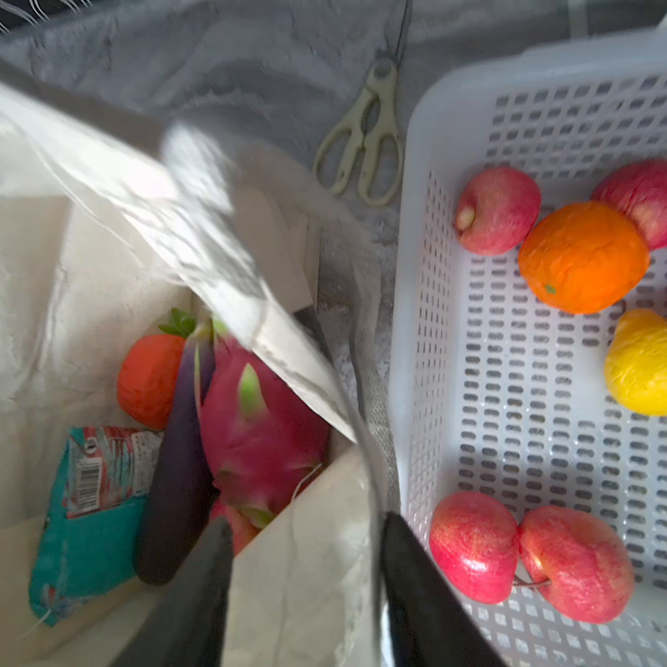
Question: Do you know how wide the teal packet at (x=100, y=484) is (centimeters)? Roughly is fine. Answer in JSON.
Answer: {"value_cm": 6}

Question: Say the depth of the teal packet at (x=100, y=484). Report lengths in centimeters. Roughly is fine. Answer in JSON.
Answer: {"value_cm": 28}

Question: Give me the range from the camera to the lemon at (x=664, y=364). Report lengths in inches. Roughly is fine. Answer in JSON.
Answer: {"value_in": 9}

